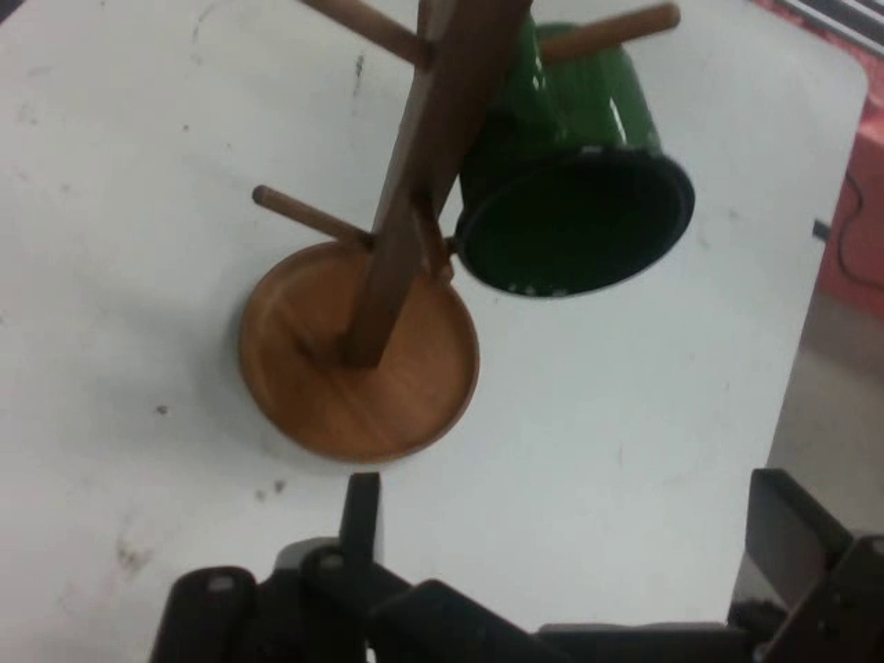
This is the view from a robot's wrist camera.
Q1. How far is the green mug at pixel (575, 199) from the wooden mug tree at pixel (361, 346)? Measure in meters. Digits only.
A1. 0.179

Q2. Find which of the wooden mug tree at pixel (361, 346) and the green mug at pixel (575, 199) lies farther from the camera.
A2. wooden mug tree

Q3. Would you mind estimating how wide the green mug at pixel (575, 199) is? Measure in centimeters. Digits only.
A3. 8.7

